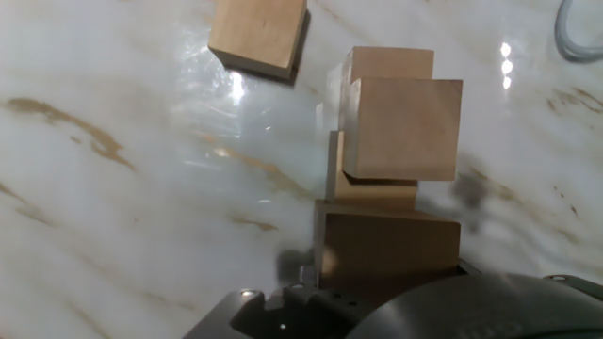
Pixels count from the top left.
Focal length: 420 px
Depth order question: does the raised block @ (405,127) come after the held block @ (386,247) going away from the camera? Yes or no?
Yes
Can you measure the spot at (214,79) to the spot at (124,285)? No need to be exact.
About 19 centimetres
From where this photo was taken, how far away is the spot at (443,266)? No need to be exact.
About 18 centimetres
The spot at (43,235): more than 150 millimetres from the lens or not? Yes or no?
Yes
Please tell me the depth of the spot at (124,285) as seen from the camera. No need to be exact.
About 36 centimetres
